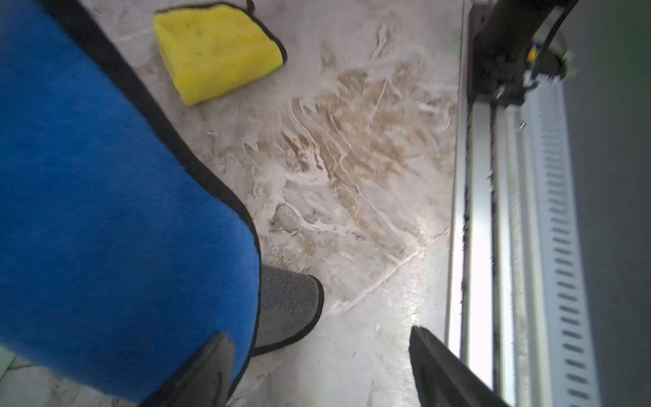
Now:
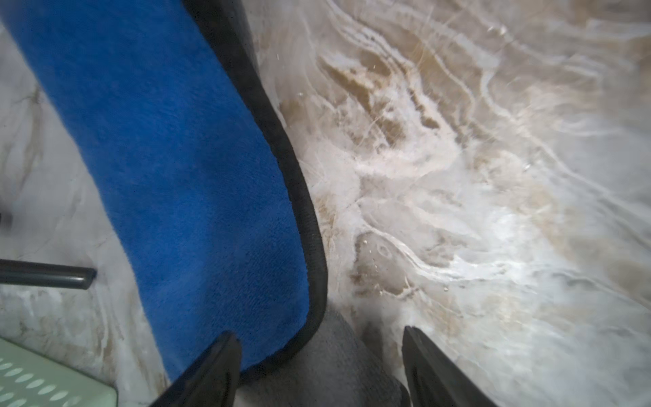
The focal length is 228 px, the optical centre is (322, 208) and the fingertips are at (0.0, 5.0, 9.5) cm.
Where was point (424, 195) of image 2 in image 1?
[311, 193]
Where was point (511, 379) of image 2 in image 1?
[330, 276]
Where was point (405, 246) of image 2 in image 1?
[298, 212]
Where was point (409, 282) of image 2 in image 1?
[296, 228]
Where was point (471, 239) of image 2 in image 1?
[325, 214]
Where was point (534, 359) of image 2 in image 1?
[340, 267]
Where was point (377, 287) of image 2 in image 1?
[281, 229]
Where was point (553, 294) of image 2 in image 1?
[351, 240]
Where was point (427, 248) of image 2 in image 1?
[307, 214]
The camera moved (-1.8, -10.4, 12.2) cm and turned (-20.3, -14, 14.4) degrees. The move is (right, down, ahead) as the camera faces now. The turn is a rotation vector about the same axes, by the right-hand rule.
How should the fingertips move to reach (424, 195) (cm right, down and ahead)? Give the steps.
In image 1: (311, 193)
Lens distortion: small
Corrected for the turn = (311, 193) rotated by (20.3, 14, -14.4) degrees = (354, 102)
Shift in y = 102 - 195 = -93 px
Pixels from centre = 102 - 208 = -106 px
Depth = (focal length * move down - pixels from centre * move ahead) / shift = (228 * (-10.4) - (-106) * 12.2) / (-93) = (-2371.2 - (-1293.2)) / (-93) = -1078 / (-93) = 11.6 cm
Right of the camera = (x - centre x) * depth / focal length = (424 - 322) * 11.6 / 228 = 5.2 cm
Down from the camera = (y - centre y) * depth / focal length = (195 - 208) * 11.6 / 228 = -0.7 cm
From the fingertips = (right, down, depth) - fingertips = (5.2, -0.7, 11.6) - (0.0, 5.0, 9.5) = (5.2, -5.7, 2.1) cm
Would the fingertips close on that exact spot? no
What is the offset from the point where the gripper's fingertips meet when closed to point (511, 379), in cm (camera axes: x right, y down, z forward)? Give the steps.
In image 1: (330, 276)
Lens distortion: small
Corrected for the turn = (330, 276) rotated by (20.3, 14, -14.4) degrees = (393, 184)
Shift in y = 184 - 379 = -195 px
Pixels from centre = 184 - 208 = -24 px
Depth = (focal length * move down - pixels from centre * move ahead) / shift = (228 * (-10.4) - (-24) * 12.2) / (-195) = (-2371.2 - (-292.8)) / (-195) = -2078.4 / (-195) = 10.7 cm
Right of the camera: about 8.9 cm
Down from the camera: about 7.5 cm
From the fingertips = (right, down, depth) - fingertips = (8.9, 7.5, 10.7) - (0.0, 5.0, 9.5) = (8.9, 2.5, 1.2) cm
Would the fingertips close on that exact spot? no
